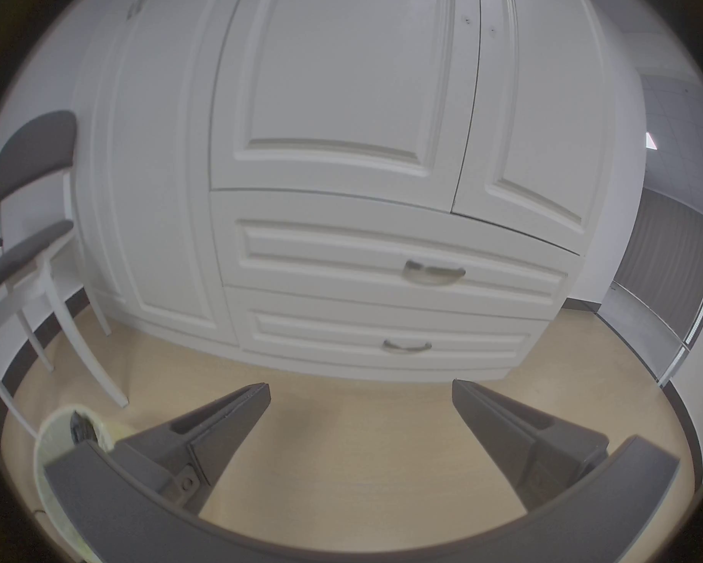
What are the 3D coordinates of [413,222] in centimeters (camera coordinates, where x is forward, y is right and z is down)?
(29.3, 9.5, -9.2)

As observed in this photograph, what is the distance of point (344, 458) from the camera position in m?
0.32

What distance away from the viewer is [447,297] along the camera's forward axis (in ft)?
1.16

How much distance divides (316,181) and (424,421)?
0.56 m

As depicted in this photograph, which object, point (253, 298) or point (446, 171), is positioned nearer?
point (446, 171)

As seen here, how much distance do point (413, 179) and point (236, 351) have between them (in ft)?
1.85

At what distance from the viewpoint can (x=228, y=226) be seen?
305mm

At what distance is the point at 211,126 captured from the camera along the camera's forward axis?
0.23m

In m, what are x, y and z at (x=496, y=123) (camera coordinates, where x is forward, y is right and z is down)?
(0.211, 0.219, -0.244)

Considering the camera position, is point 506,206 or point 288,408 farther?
point 288,408

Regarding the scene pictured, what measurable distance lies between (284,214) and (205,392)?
482 millimetres

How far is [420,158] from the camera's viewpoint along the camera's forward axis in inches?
9.89

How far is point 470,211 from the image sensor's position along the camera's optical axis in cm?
28.1

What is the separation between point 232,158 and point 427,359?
0.56 m

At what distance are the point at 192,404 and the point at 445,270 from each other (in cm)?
64.2

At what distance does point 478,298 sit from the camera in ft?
1.16

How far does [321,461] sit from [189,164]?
0.61m

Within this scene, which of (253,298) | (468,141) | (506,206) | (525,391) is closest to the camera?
(468,141)

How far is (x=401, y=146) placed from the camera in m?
0.24

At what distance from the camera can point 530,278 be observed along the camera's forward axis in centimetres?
32.1

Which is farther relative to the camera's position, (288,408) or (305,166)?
(288,408)

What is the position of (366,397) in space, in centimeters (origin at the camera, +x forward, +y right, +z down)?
(46.1, 3.7, 29.6)

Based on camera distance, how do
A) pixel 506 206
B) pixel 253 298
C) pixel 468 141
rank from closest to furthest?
pixel 468 141, pixel 506 206, pixel 253 298
